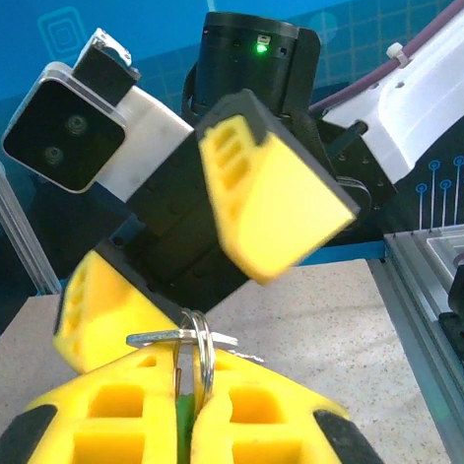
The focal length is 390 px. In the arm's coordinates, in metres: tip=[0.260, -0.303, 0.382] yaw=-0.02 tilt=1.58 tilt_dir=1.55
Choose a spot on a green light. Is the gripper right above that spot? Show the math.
Green light: pixel (260, 47)
Where the gripper would land: (183, 367)
Gap right in the image ≈ 0.057 m
Gap up in the image ≈ 0.159 m
Image right, in the arm's axes = (cos(yaw), sin(yaw)) = (cos(-0.02), sin(-0.02)) = (1.000, -0.020)
Image up, in the arm's axes = (-sin(yaw), cos(yaw)) = (0.020, 1.000)
Move = gap right * image right + gap up * image up = 0.057 * (1.000, -0.020) + 0.159 * (0.020, 1.000) = (0.060, 0.158) m
Goal = tip + move = (0.260, -0.303) + (0.060, 0.158) = (0.320, -0.145) m
Length of the move = sqrt(0.060^2 + 0.158^2) = 0.169 m
Lined up (within 0.02 m)? 0.169 >= 0.02, so no
